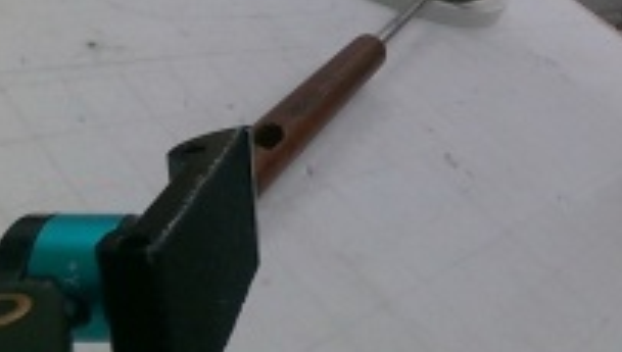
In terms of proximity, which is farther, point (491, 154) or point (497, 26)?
point (497, 26)

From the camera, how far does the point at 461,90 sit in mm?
340

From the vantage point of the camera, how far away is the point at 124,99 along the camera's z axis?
22.9 cm

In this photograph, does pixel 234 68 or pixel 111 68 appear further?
pixel 234 68

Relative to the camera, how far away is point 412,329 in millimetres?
196

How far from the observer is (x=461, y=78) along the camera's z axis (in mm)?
352

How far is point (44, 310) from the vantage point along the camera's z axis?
0.066 m

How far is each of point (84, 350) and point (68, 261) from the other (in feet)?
0.257

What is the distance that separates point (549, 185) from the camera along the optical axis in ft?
0.975

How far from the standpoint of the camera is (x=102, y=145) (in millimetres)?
208

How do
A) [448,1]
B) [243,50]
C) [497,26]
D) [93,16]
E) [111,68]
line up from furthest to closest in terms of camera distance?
1. [497,26]
2. [448,1]
3. [243,50]
4. [93,16]
5. [111,68]

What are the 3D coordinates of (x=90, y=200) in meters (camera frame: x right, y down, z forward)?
(-0.059, 0.006, 0.190)

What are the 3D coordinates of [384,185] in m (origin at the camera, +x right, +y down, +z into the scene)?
(0.028, 0.003, 0.247)

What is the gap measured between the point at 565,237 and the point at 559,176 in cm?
4.9

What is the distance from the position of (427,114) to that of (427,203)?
2.67 inches

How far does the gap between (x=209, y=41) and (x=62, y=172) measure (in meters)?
0.105

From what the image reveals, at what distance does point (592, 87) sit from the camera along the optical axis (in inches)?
16.85

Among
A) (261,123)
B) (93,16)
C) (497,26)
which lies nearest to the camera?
(261,123)

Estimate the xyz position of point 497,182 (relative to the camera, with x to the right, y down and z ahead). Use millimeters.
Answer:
(82, 3, 282)

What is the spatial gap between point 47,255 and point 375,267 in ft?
0.470

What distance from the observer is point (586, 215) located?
28.9 centimetres

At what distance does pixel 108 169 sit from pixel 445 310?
0.360 feet

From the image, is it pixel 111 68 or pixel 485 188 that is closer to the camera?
pixel 111 68
